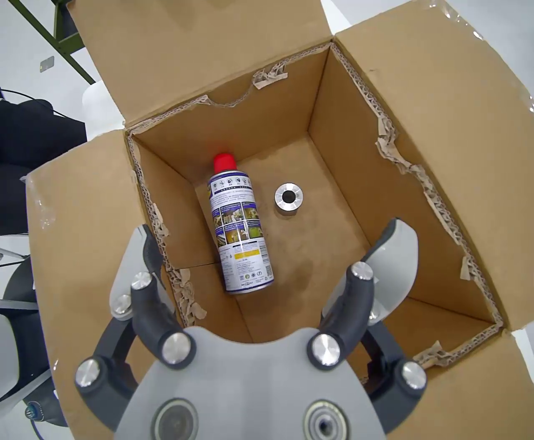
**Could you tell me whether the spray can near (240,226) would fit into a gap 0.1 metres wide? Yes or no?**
yes

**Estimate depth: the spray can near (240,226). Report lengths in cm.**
25.2 centimetres, roughly.

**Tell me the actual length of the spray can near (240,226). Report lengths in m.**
Estimated 0.194 metres.

